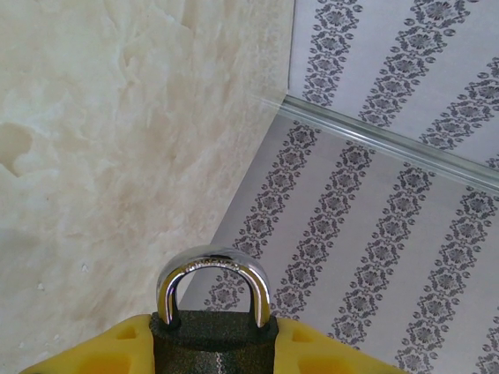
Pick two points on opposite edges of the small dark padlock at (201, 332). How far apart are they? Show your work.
True span ≈ 3.0 cm
Opposite edges: (153, 333), (277, 332)
Apparent span = √((277 − 153)² + (333 − 332)²) = 124 px
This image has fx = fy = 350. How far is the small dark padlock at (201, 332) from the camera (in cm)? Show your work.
Distance = focal length × true span / apparent span = 350 × 3.0 / 124 = 8.5 cm
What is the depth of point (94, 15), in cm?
20.4
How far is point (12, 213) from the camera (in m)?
0.21
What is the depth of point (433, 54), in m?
0.54
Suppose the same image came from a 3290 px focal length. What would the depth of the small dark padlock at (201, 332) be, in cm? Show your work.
Distance = focal length × true span / apparent span = 3290 × 3.0 / 124 = 79.6 cm
